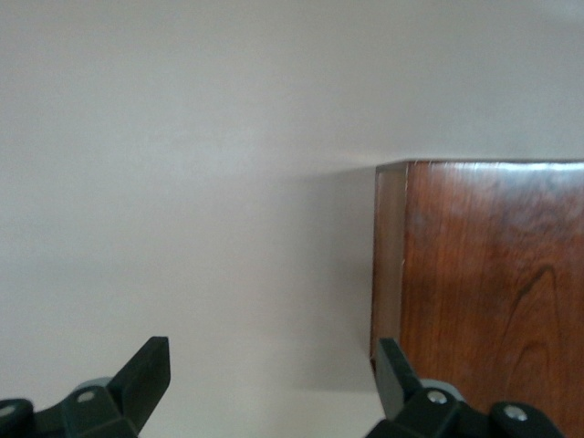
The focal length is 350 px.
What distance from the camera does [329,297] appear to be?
2.049 ft

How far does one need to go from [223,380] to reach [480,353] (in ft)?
1.50

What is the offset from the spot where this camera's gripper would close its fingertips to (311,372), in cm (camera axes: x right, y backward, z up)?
(4.1, -48.0, -21.2)

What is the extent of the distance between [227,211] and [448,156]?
383 millimetres

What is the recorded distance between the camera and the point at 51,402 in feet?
2.26

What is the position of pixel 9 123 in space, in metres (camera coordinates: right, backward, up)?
(-0.508, -0.625, 0.177)

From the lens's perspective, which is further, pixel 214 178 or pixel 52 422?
pixel 214 178

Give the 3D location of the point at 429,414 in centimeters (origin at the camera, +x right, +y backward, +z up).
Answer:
(3.8, -9.9, -5.4)

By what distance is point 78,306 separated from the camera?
0.66m

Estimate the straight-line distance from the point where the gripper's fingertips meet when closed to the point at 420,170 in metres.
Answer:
0.29

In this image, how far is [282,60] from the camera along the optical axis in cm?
58.1

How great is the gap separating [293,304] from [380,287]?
173mm

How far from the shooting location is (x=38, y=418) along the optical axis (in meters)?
0.11

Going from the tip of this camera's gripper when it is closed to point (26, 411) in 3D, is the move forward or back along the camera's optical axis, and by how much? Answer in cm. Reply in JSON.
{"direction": "back", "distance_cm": 6.1}

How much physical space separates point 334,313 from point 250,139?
337mm

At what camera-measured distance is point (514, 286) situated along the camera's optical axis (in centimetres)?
39.0

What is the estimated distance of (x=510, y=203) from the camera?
0.38 metres

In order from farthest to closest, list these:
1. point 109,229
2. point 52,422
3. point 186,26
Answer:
point 109,229, point 186,26, point 52,422

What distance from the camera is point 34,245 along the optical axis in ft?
2.13

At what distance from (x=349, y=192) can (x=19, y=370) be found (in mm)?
717

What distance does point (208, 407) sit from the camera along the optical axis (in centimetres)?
66.7

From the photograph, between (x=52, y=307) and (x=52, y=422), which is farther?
(x=52, y=307)

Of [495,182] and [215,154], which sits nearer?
[495,182]

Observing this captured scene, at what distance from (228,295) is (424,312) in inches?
14.09

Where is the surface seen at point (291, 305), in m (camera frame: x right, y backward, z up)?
(-0.006, -0.631, -0.147)

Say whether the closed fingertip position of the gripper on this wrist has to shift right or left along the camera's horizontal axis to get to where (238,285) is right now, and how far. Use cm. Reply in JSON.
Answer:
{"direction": "left", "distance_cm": 9.0}

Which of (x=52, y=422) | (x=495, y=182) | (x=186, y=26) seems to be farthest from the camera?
(x=186, y=26)
